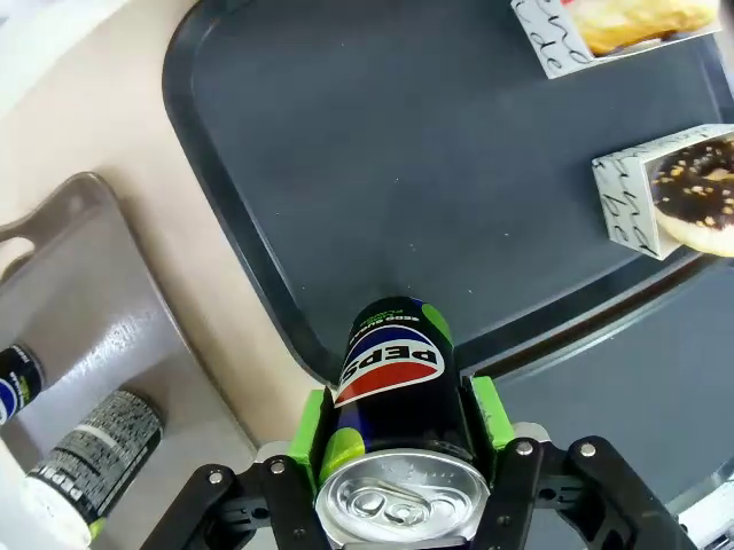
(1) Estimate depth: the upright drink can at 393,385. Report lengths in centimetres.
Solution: Roughly 13.4 cm from the viewpoint.
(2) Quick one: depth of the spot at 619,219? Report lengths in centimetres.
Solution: Depth: 20.2 cm.
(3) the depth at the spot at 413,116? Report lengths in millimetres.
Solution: It's roughly 208 mm from the lens.
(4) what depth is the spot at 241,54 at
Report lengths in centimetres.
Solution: Its depth is about 20.0 cm.
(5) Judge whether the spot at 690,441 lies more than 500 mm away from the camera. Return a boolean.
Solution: false
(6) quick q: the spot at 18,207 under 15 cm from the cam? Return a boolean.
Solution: false
